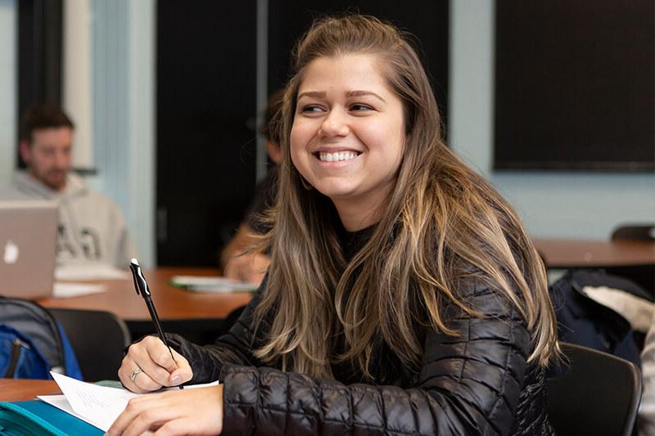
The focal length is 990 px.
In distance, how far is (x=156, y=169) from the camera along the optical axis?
20.7ft

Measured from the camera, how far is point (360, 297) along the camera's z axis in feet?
5.50

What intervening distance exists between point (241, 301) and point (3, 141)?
3284 millimetres

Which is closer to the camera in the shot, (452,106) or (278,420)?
(278,420)

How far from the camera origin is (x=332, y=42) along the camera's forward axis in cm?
172

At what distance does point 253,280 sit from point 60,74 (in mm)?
3129

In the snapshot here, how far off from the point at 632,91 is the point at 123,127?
3.07 meters

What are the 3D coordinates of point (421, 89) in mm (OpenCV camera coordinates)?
(163, -224, 1719)

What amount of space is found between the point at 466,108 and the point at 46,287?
12.8ft

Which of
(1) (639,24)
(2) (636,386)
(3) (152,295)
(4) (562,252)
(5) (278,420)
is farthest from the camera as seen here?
(1) (639,24)

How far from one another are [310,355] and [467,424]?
1.56ft

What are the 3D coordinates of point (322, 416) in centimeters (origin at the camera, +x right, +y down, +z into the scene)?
(-1, 26, 131)

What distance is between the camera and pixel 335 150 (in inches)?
65.1

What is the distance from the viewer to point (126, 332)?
2357 millimetres

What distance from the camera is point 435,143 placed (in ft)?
5.57

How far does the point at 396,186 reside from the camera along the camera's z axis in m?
1.66

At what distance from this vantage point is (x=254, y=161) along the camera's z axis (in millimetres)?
6914

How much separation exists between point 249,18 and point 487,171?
76.3 inches

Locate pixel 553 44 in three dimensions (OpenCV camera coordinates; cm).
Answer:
(138, -106, 600)

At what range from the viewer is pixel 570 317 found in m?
2.17

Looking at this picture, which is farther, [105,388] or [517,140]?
[517,140]

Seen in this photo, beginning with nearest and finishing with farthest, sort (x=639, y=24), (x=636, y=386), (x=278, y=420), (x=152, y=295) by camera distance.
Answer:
(x=278, y=420) → (x=636, y=386) → (x=152, y=295) → (x=639, y=24)

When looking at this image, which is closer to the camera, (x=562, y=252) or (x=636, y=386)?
(x=636, y=386)
